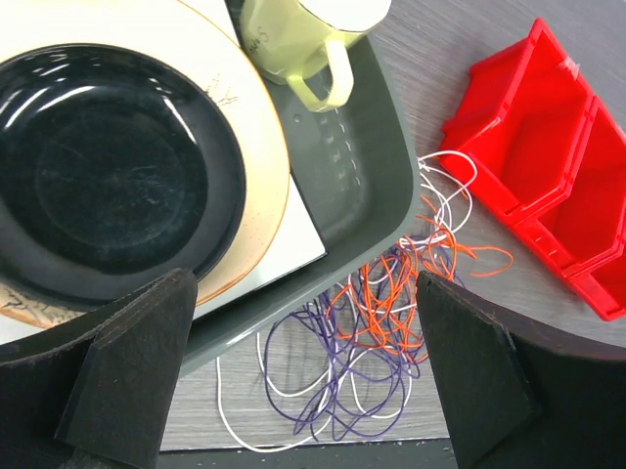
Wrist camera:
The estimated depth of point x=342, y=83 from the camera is 10 inches.
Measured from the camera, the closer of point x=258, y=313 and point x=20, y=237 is point x=20, y=237.
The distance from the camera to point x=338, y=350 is 14 inches.
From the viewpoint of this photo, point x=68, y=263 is 8 inches away.
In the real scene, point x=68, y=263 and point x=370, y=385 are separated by 11 inches, point to point.
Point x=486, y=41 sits 18 inches from the camera.
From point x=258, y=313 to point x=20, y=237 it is 5 inches.
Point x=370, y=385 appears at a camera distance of 14 inches.
